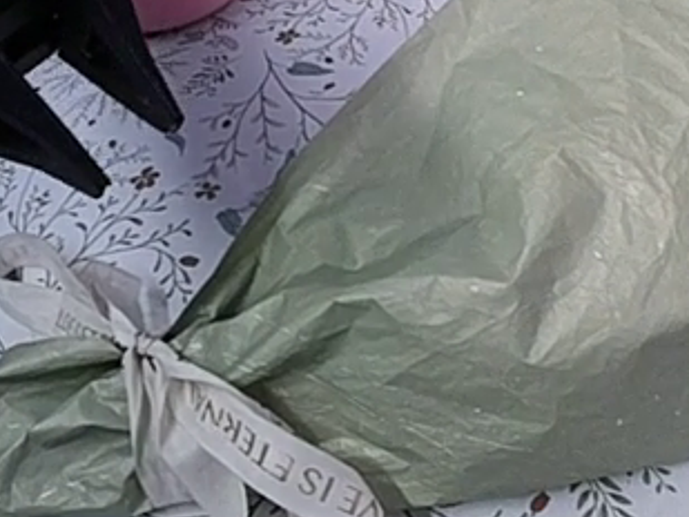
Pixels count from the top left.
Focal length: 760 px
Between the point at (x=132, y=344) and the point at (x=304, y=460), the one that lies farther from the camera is the point at (x=132, y=344).
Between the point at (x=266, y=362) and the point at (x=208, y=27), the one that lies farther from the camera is the point at (x=208, y=27).
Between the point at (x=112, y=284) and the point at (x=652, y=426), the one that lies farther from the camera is the point at (x=112, y=284).
